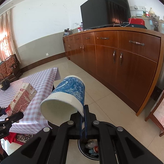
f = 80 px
closer to camera: the point at (71, 64) or the long wooden sideboard at pixel (125, 53)?
Answer: long wooden sideboard at pixel (125, 53)
So how far away from us is the point at (47, 57) in this picture? In m, please. Number only.
Answer: 2.54
Distance of the point at (25, 67) from the lens? In m, please. Number only.
Answer: 2.30
Which is closer to where the photo was taken from, the point at (54, 40) or the point at (119, 61)?
Answer: point at (119, 61)
Depth to the point at (37, 100), please. In m, please. Number only.
Answer: 0.33
Report the depth value at the point at (86, 150). In m, please. Number only.
Answer: 0.39
